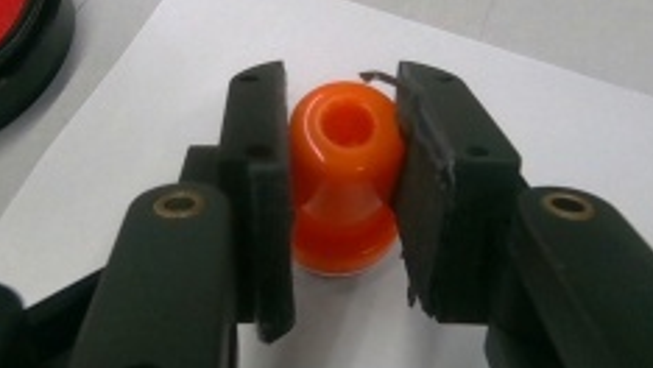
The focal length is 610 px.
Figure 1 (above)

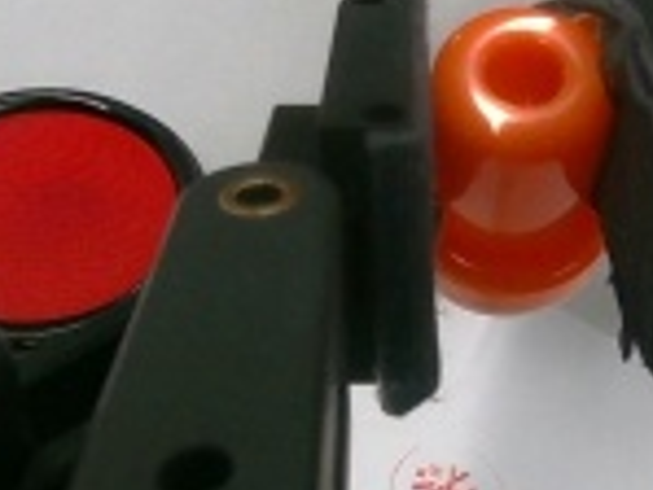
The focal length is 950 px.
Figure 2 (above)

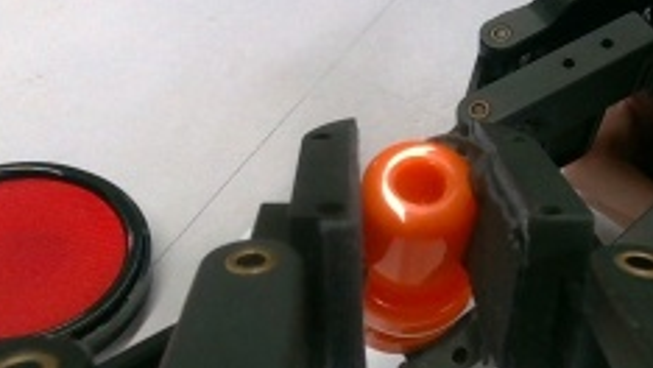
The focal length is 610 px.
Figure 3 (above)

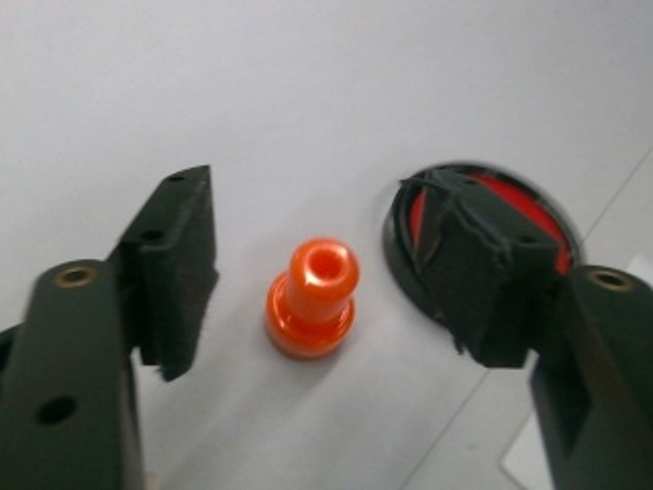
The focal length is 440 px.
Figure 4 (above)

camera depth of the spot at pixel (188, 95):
18.4 cm
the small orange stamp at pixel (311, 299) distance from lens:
11.2 cm
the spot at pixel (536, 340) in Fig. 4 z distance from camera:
8.6 cm
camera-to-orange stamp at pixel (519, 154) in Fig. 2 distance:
9.3 cm
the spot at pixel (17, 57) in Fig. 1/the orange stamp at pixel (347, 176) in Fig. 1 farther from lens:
the spot at pixel (17, 57) in Fig. 1
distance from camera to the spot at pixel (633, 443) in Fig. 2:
20.8 cm
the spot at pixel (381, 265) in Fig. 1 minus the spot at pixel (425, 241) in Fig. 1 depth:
2.3 cm
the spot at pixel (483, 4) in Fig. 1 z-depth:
14.9 cm
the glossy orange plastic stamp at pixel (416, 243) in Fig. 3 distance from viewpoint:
9.4 cm
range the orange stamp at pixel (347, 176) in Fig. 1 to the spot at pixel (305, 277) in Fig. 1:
2.2 cm
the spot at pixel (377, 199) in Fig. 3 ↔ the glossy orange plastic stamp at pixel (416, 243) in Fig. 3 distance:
0.9 cm
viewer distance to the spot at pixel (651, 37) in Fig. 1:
14.6 cm
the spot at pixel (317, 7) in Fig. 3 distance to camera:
31.2 cm
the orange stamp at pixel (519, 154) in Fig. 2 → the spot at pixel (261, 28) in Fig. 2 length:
18.5 cm
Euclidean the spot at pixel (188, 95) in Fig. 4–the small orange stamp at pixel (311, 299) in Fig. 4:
11.9 cm
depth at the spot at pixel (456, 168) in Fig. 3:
9.7 cm
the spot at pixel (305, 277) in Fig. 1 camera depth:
10.6 cm
